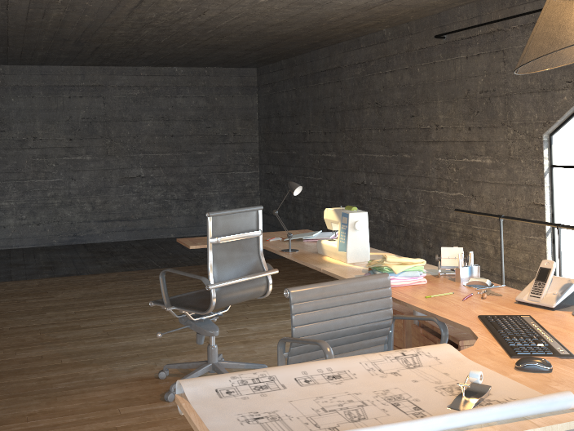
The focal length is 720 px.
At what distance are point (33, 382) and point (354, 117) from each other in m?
4.95

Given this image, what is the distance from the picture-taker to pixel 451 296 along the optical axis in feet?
9.99

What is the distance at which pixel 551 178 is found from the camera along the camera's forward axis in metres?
5.44

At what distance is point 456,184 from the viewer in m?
6.47

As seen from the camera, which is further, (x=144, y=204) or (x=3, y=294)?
(x=144, y=204)

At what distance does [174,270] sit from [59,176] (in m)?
6.92

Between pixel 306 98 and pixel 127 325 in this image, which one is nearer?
pixel 127 325

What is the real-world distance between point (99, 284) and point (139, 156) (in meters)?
3.88

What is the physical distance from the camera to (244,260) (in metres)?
4.13

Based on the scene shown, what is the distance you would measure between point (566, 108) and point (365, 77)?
3071mm

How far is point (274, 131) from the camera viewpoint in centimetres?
1069

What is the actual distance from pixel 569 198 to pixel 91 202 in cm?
2205

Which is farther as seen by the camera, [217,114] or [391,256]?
[217,114]

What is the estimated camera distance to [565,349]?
2282 millimetres

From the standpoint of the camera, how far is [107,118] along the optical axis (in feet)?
34.5

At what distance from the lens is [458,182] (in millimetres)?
6441

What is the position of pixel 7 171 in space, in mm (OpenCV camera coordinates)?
(-3949, -622, 10080)

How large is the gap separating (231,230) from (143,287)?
320cm

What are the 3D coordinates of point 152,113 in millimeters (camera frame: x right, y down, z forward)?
(-2042, -1539, 10739)

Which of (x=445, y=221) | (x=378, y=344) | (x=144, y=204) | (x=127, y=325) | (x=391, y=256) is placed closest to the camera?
(x=378, y=344)

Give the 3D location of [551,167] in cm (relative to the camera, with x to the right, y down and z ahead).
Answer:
(197, -36, 542)

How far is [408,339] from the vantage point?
11.5 feet

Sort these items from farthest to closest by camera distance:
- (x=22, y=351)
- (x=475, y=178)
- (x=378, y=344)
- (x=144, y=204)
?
(x=144, y=204), (x=475, y=178), (x=22, y=351), (x=378, y=344)
